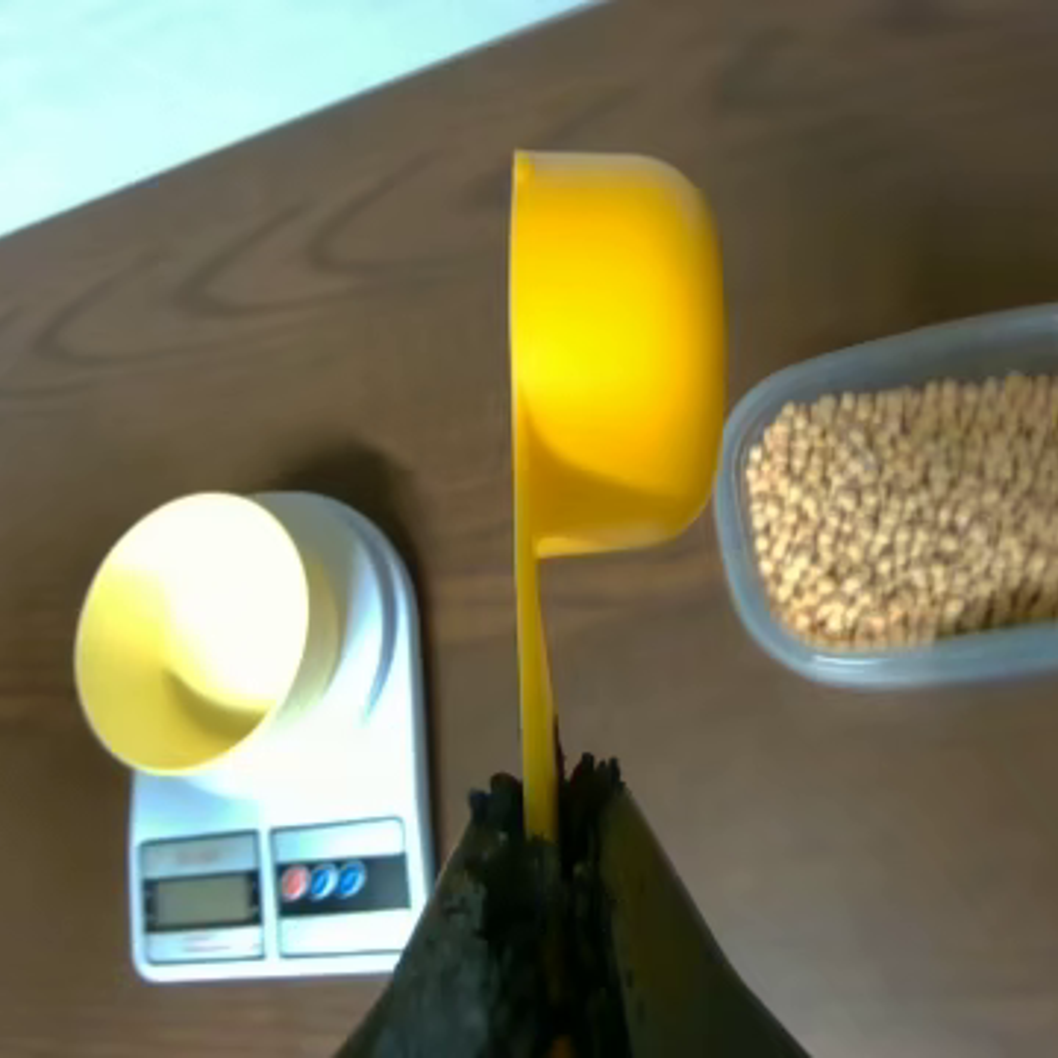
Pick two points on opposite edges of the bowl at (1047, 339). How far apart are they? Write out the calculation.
Actual size ≈ 12.3 cm
Edge pixels: (944, 323), (1014, 675)
Apparent size = sqrt((1014 - 944)^2 + (675 - 323)^2) = 359 px
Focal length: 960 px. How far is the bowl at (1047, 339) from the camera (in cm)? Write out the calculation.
Distance from the camera = focal length * actual size / apparent size = 960 * 12.3 / 359 = 32.9 cm
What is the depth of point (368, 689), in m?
0.420
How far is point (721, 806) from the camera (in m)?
0.386
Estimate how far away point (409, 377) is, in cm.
50.2
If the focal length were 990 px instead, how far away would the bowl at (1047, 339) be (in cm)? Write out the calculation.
Distance from the camera = focal length * actual size / apparent size = 990 * 12.3 / 359 = 33.9 cm
